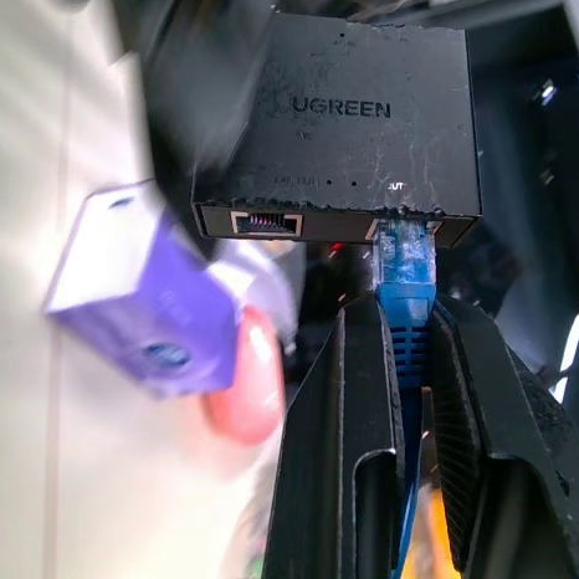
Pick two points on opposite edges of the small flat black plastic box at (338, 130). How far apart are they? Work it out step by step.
Real span ≈ 5.2 cm
Edge pixels: (335, 240), (342, 21)
Apparent span = sqrt((342 - 335)^2 + (240 - 21)^2) = 219 px
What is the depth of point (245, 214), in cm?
10.1
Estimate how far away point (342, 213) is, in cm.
10.0
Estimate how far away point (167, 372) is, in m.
0.32
